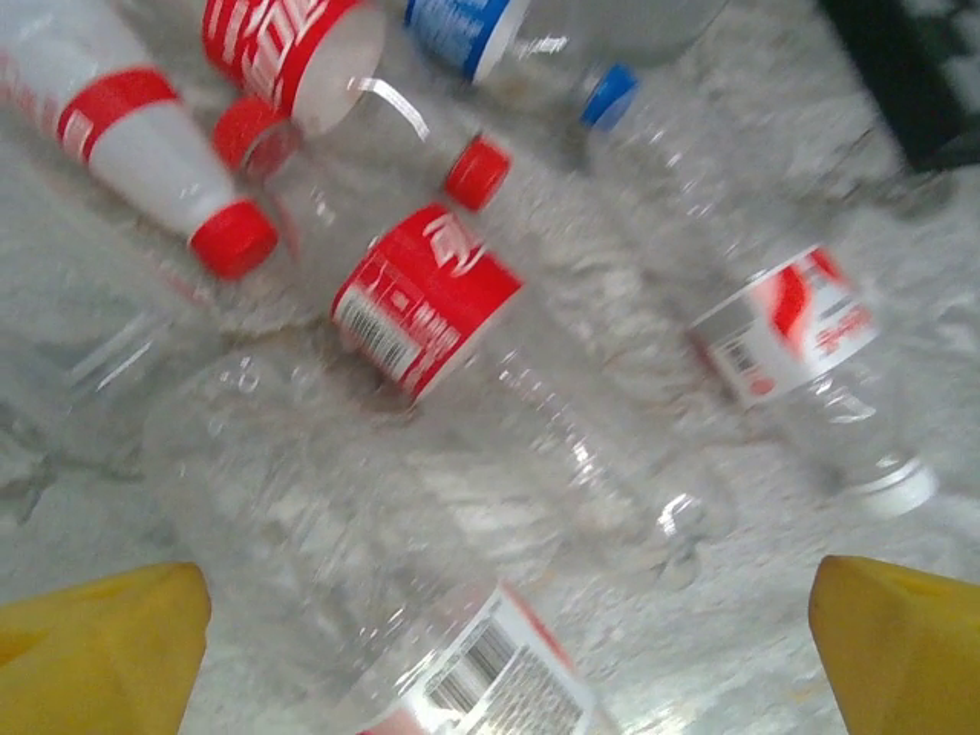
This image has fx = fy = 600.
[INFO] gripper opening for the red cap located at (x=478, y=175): 2.0cm
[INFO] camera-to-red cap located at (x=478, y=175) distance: 25.0cm
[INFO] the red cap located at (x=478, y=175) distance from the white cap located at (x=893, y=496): 23.0cm
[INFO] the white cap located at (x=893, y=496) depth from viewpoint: 26.4cm
